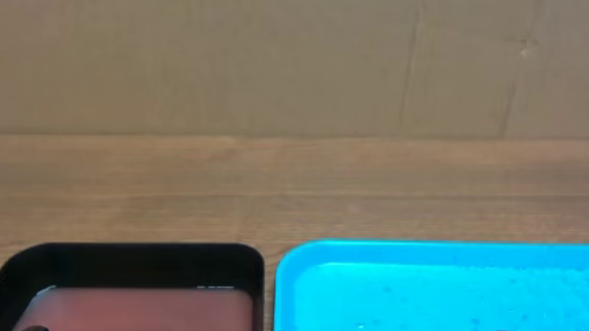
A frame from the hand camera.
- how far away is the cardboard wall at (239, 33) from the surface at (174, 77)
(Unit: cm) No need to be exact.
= 11
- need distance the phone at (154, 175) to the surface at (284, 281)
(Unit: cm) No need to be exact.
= not visible
